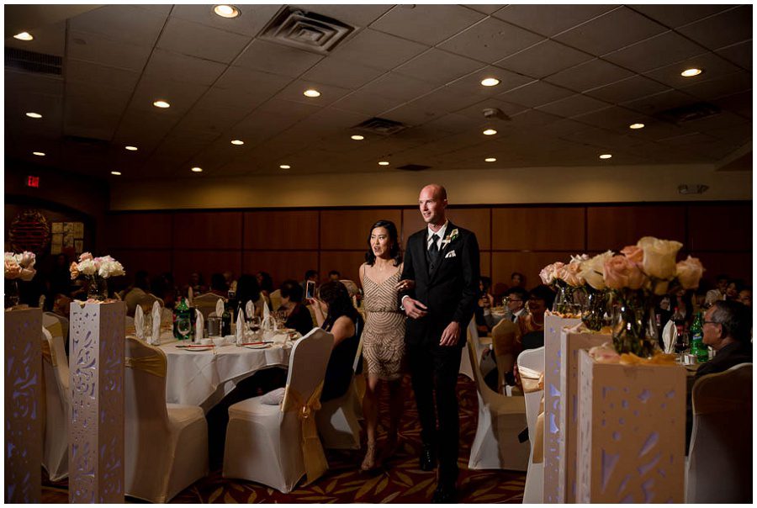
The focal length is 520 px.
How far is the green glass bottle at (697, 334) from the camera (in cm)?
351.6
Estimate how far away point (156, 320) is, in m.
3.891
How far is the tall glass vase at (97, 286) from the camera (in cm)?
252.0
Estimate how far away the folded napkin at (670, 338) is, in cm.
378.9
